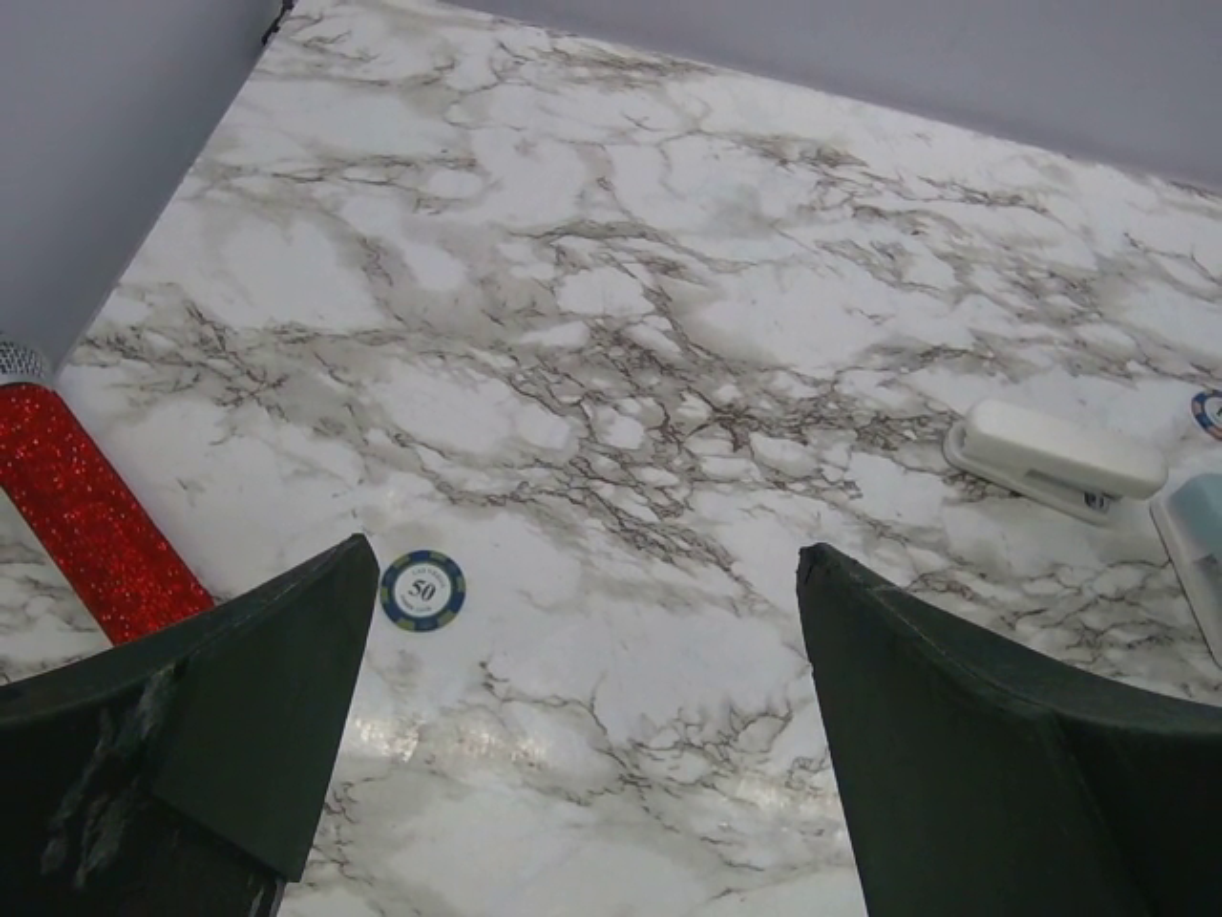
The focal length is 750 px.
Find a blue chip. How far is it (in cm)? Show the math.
Position in the image: (422, 593)
Opposite edges: (422, 551), (422, 631)
Span in the image = 631 − 551 = 80 px
Real span ≈ 3.9 cm
Depth = focal length × real span / span in the image = 750 × 3.9 / 80 = 36.6 cm
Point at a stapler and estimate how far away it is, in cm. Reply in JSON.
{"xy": [1072, 469], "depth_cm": 39.9}
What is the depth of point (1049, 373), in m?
0.481
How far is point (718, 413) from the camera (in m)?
0.429
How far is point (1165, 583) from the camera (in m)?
0.419
